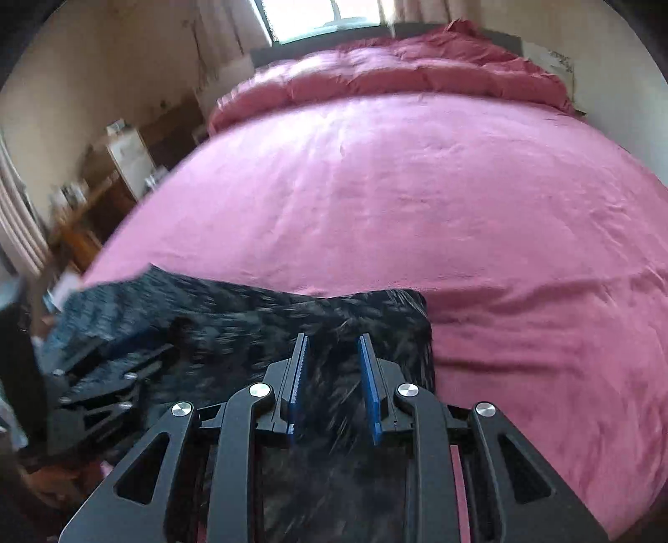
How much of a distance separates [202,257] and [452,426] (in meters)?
0.307

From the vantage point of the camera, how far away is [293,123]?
0.629 m

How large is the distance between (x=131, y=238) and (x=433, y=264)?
54.8 cm

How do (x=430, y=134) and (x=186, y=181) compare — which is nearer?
(x=430, y=134)

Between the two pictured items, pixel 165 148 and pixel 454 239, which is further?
pixel 165 148

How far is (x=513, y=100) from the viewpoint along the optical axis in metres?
0.652

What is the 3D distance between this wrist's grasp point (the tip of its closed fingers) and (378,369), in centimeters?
4.0

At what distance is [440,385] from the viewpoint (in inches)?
5.76

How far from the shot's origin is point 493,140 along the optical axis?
364 mm

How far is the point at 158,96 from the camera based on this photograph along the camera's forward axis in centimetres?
140.4

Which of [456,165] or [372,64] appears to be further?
[372,64]

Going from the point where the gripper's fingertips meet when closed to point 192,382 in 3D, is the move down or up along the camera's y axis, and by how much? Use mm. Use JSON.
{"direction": "down", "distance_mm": 36}

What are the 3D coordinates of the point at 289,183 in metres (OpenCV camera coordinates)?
(-0.065, -0.142, 0.362)

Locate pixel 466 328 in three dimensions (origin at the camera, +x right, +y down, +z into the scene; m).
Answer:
(0.096, 0.035, 0.166)

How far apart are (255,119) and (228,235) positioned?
0.817 m

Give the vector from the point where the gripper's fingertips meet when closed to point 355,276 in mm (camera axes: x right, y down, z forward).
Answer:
(17, -39, 88)

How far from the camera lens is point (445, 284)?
0.193 m

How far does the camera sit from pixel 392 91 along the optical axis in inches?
30.07

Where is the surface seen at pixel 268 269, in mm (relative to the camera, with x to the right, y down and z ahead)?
(-64, -10, 247)

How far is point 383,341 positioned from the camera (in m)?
0.148

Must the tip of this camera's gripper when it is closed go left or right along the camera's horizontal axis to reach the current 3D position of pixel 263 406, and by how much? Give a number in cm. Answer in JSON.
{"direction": "left", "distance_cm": 2.3}

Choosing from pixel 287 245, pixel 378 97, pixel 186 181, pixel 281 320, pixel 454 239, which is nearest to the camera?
pixel 281 320

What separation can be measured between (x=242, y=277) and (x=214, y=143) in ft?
2.510

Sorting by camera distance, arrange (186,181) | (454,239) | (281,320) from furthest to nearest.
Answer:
(186,181), (454,239), (281,320)

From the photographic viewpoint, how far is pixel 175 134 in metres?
1.573

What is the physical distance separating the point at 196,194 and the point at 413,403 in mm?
513

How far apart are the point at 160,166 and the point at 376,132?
170.7 cm
